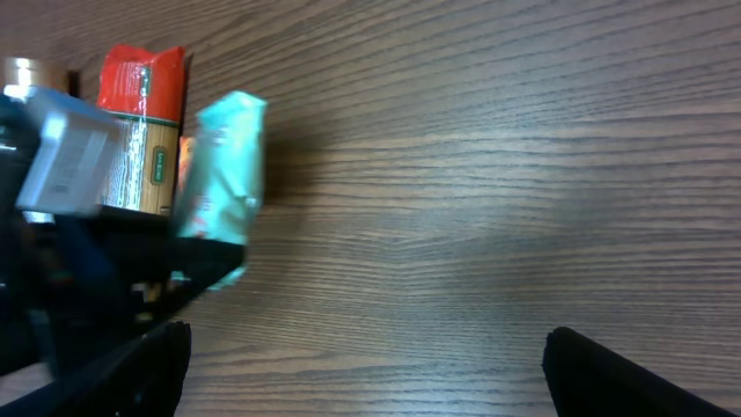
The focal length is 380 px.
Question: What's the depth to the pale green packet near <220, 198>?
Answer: 0.216 m

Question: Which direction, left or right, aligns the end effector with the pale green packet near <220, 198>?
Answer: left

